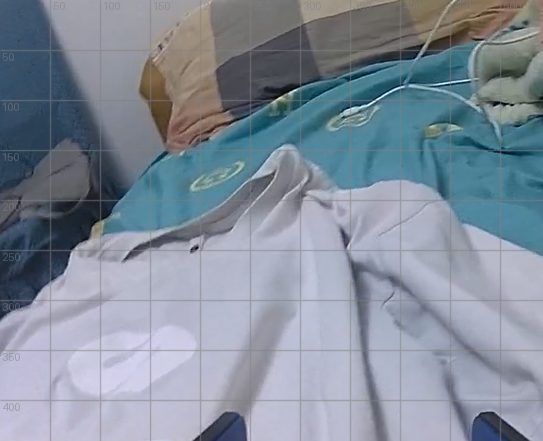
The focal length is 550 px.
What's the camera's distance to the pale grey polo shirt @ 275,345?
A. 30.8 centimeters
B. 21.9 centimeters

A.

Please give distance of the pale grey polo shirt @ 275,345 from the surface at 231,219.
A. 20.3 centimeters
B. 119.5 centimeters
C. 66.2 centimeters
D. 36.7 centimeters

A.

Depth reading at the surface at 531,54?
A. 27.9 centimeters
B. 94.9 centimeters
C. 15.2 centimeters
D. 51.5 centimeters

D.

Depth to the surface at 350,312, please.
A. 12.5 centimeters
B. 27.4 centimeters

B.

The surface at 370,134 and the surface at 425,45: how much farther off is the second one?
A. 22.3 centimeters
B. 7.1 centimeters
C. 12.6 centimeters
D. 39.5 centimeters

A.

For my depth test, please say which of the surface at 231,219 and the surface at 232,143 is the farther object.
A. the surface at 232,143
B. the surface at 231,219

A.

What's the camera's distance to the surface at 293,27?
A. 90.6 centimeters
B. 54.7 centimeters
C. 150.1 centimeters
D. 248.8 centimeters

A.

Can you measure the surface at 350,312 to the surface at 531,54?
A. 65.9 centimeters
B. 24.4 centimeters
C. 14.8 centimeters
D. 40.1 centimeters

D.

